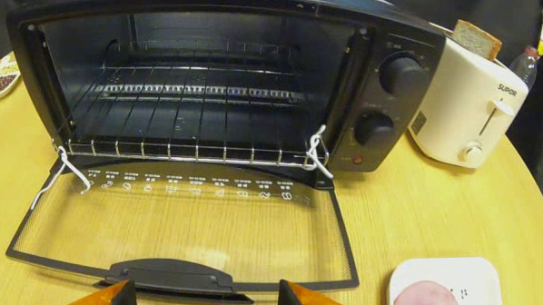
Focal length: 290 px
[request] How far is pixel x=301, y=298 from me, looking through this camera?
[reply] Roughly 12.4 cm.
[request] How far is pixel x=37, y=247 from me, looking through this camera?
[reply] Roughly 18.6 cm.
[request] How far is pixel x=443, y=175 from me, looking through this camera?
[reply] Roughly 34.5 cm.
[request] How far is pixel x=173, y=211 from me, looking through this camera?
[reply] Roughly 25.1 cm.
